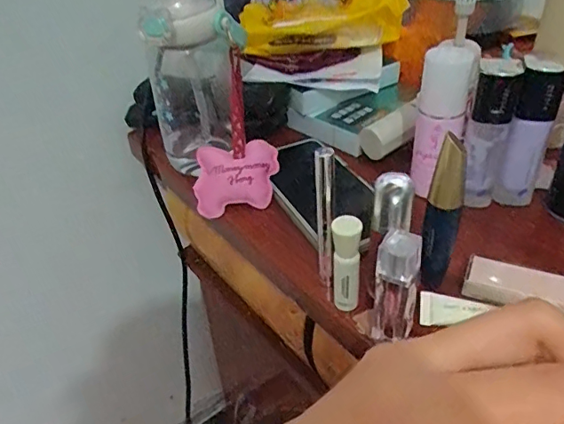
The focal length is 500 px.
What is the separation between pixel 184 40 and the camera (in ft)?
1.347

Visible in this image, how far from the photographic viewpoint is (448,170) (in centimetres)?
30.7

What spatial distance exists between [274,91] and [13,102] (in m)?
0.237

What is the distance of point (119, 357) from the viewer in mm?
778

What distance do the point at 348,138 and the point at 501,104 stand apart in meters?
0.166

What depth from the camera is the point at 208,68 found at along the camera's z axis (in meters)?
0.438

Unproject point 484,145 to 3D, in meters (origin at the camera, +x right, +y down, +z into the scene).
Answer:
(0.163, -0.054, 0.402)

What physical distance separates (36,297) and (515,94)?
2.043 ft

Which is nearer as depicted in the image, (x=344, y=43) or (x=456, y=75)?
(x=456, y=75)

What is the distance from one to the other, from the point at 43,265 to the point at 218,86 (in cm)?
36.2

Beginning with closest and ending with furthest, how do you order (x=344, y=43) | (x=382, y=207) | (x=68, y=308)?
(x=382, y=207), (x=344, y=43), (x=68, y=308)

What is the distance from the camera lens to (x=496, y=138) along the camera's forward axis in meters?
0.397

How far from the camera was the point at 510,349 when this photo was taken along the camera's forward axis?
5.83 inches

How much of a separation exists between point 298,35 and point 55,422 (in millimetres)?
670

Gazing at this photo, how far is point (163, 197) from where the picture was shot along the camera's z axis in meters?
0.562

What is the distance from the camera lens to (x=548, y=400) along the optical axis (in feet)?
0.420

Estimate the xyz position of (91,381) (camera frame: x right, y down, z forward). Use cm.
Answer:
(-29.5, 26.3, 77.4)

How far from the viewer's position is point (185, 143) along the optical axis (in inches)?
19.41

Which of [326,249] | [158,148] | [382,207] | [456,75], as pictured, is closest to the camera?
[382,207]

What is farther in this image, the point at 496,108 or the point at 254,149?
the point at 254,149

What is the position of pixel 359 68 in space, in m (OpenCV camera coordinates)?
(0.084, -0.155, 0.540)

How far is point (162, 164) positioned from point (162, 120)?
74mm

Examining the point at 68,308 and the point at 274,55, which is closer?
the point at 274,55
